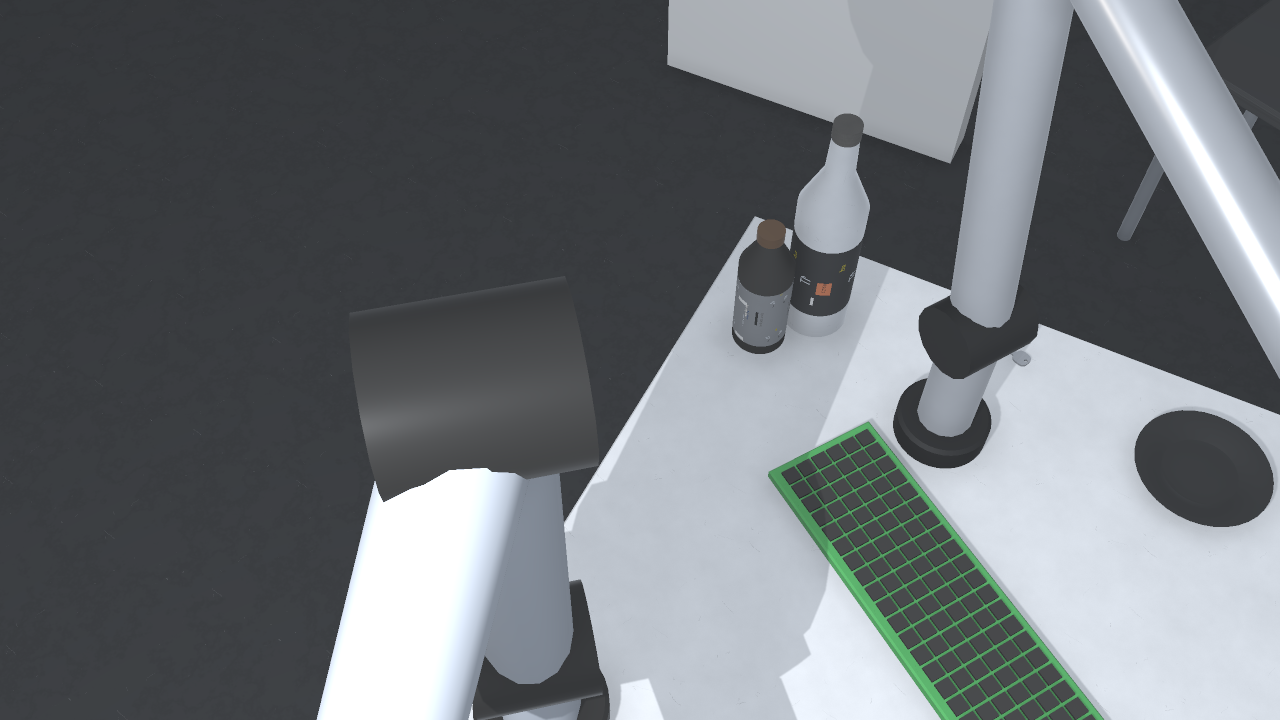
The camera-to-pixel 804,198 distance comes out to 128 cm.
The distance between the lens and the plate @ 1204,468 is 131 cm.
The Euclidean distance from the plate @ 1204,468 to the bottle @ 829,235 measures 48 cm.
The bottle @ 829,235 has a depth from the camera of 127 cm.
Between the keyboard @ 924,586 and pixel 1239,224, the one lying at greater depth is the keyboard @ 924,586.
